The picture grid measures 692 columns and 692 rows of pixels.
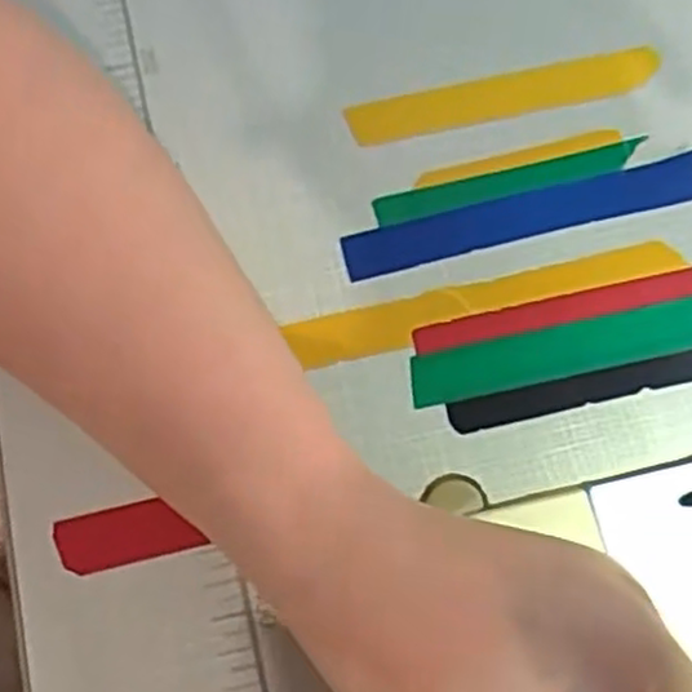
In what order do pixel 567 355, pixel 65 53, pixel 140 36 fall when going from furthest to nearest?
1. pixel 140 36
2. pixel 567 355
3. pixel 65 53

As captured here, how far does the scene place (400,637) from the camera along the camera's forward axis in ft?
0.650

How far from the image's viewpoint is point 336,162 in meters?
0.311

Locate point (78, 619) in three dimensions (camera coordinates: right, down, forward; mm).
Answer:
(-78, 80, 263)

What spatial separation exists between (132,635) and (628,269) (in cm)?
19.4

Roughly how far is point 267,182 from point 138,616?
14.6 centimetres

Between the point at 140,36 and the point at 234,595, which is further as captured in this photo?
the point at 140,36

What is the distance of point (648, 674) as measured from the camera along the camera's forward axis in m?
0.198

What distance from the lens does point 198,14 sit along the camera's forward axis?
1.106 feet

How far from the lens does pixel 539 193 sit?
309 millimetres

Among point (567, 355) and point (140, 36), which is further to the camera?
point (140, 36)

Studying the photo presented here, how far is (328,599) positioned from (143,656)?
83mm

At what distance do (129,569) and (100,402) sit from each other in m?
0.060

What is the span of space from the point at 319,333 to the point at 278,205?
0.155ft

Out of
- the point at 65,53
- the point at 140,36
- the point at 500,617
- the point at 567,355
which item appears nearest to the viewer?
the point at 500,617

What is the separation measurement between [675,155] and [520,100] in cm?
5.6

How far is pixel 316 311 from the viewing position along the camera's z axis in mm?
297

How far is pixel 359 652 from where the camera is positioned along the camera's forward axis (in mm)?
202

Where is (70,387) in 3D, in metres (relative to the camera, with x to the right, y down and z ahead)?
(-0.073, 0.011, 0.239)

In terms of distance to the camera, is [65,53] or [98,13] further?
[98,13]

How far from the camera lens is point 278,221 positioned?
0.998 ft

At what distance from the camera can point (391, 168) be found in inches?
12.22

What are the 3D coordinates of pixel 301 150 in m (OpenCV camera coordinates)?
(-0.015, -0.067, 0.312)
